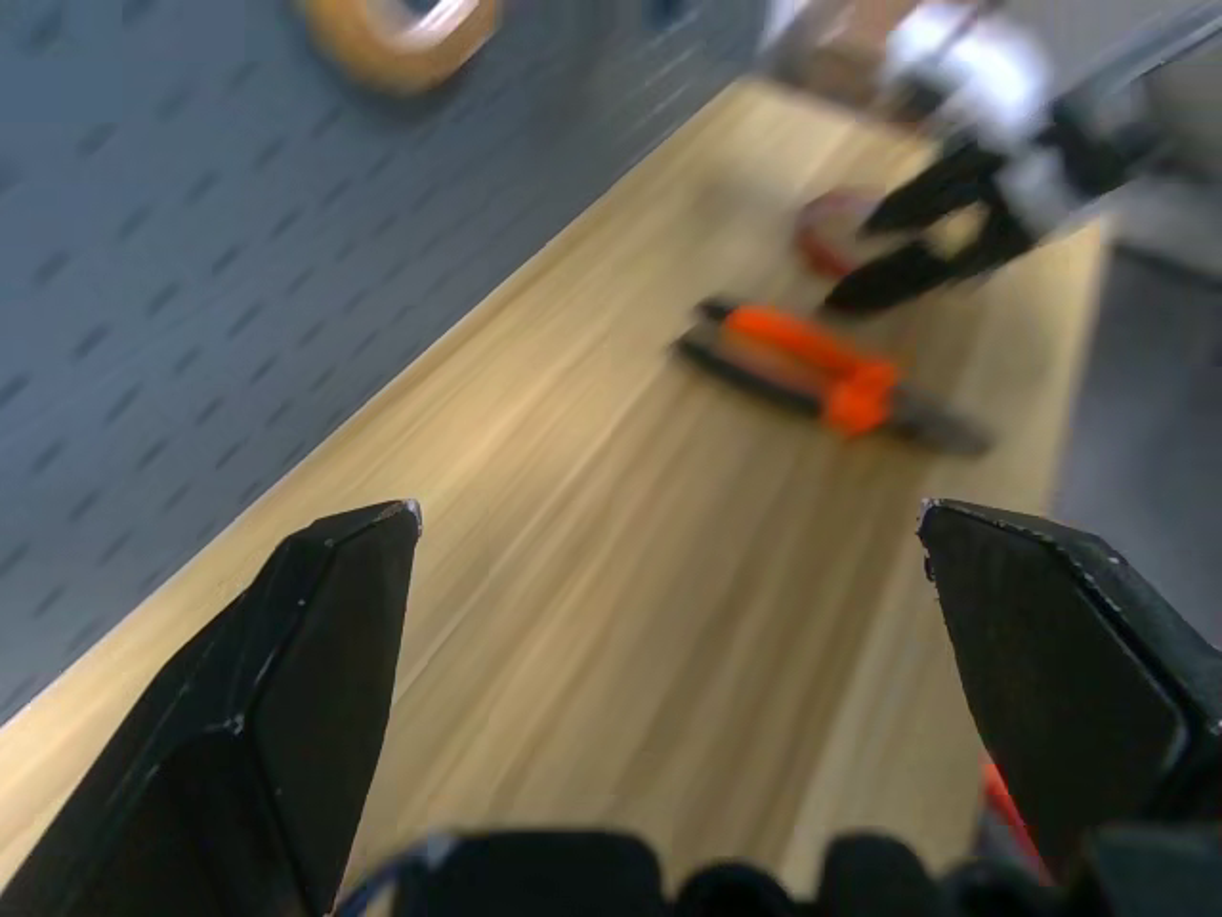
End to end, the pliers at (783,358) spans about 15.6 centimetres.
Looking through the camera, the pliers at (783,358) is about 39.1 centimetres away.
